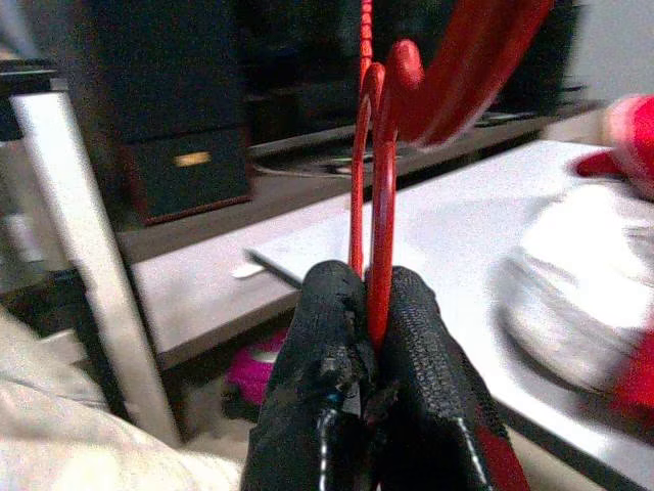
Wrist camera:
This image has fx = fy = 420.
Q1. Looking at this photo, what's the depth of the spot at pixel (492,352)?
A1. ~269 mm.

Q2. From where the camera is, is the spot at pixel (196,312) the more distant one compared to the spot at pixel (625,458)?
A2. Yes.

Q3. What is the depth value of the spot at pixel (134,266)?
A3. ~764 mm.

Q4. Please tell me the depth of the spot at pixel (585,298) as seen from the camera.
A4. ~242 mm.

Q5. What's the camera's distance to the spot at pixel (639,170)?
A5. ~321 mm.

